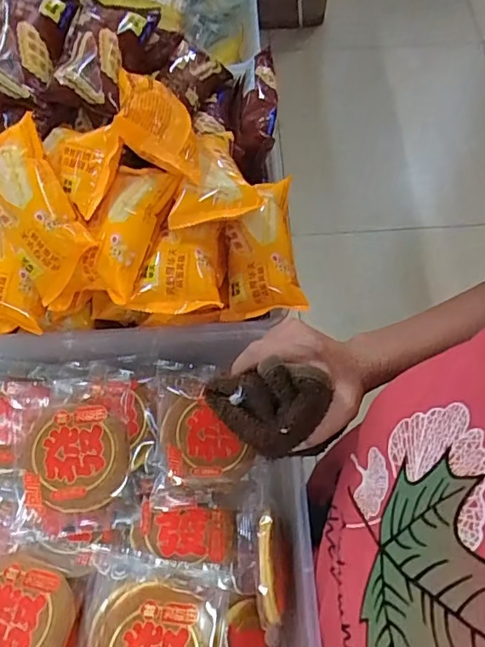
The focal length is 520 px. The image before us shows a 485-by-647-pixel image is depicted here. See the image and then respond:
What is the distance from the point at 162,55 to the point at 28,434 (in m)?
0.29

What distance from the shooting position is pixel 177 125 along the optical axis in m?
0.34

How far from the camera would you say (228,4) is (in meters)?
0.37

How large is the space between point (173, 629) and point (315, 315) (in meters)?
0.75

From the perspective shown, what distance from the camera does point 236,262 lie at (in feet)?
1.30

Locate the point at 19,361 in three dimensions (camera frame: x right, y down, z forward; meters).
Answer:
(-0.180, 0.030, 0.415)

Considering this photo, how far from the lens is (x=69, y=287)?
0.38 meters

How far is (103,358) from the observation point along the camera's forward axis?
1.374 ft

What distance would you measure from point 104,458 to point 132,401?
47 mm

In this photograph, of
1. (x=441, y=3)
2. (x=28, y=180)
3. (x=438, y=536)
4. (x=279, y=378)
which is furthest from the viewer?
(x=441, y=3)

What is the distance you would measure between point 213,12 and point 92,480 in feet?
1.17

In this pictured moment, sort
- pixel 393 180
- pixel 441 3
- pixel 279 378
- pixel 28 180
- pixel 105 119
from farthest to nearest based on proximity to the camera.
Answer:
pixel 393 180 → pixel 441 3 → pixel 105 119 → pixel 28 180 → pixel 279 378

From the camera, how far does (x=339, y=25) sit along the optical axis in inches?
20.58

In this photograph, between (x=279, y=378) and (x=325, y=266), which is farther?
(x=325, y=266)

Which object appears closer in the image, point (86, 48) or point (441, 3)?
point (86, 48)

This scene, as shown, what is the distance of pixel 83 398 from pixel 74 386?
1.2 cm

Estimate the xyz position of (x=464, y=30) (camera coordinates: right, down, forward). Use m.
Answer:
(0.272, -0.360, 0.634)

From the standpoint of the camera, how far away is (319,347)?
1.123ft

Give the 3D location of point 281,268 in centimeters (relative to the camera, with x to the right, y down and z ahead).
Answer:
(2.9, -4.1, 38.9)

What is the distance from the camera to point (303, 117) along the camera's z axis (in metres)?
0.77

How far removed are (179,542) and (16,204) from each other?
0.862 ft

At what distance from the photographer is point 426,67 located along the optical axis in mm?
667

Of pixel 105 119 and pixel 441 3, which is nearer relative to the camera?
pixel 105 119
